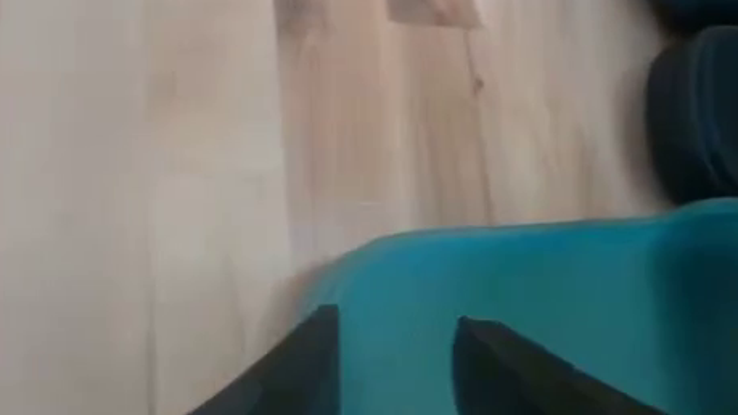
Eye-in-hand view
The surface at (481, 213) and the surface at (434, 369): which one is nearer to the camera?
the surface at (434, 369)
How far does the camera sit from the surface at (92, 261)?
about 151 millimetres
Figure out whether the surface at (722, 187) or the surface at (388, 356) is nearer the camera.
the surface at (388, 356)
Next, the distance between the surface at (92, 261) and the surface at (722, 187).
about 227 millimetres
